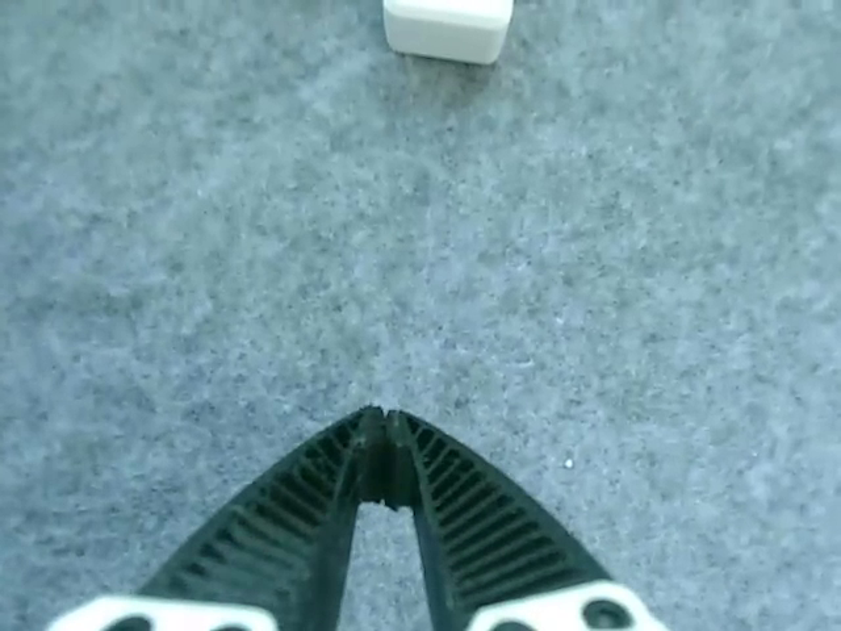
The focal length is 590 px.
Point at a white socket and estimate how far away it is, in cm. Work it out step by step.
Location: (447, 25)
Opposite edges: (385, 32), (506, 32)
Size in the image = 506 - 385 = 121 px
Physical size ≈ 3.9 cm
Distance from the camera = focal length · physical size / size in the image = 590 · 3.9 / 121 = 19.0 cm
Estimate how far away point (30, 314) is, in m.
0.193
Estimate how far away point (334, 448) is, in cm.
11.5
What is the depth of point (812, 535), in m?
0.185
